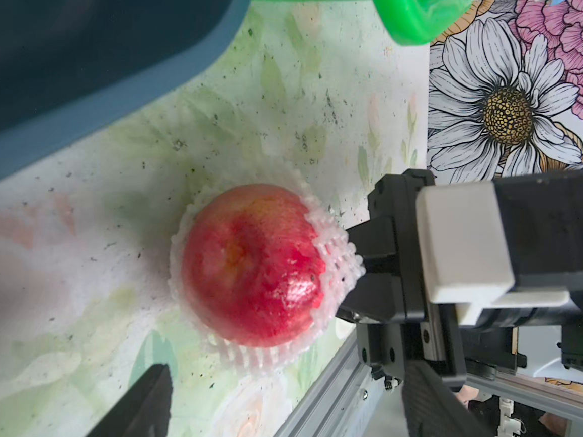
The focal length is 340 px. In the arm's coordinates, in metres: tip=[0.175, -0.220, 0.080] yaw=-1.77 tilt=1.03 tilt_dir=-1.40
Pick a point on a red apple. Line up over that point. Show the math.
Red apple: at (253, 267)
Going straight down, the gripper lands at: (133, 310)
Gap right in the image ≈ 0.018 m
Gap up in the image ≈ 0.022 m
Image right, in the arm's axes = (cos(yaw), sin(yaw)) = (cos(-1.77), sin(-1.77)) = (-0.198, -0.980)
Image up, in the arm's axes = (-sin(yaw), cos(yaw)) = (0.980, -0.198)
Move = gap right · image right + gap up · image up = 0.018 · (-0.198, -0.980) + 0.022 · (0.980, -0.198) = (0.018, -0.022) m
New position = tip + move = (0.175, -0.220) + (0.018, -0.022) = (0.193, -0.242) m
Length of the move = √(0.018² + (-0.022)²) = 0.028 m
Lined up before moving (within 0.02 m)? 0.028 ≥ 0.02, so no
